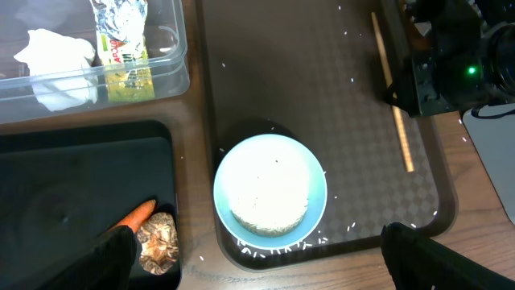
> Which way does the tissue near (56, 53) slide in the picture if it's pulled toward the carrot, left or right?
Right.
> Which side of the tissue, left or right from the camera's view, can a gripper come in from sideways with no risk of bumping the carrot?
Left.
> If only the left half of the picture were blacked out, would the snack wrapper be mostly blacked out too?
Yes.
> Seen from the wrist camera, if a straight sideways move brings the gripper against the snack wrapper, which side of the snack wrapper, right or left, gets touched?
Right.
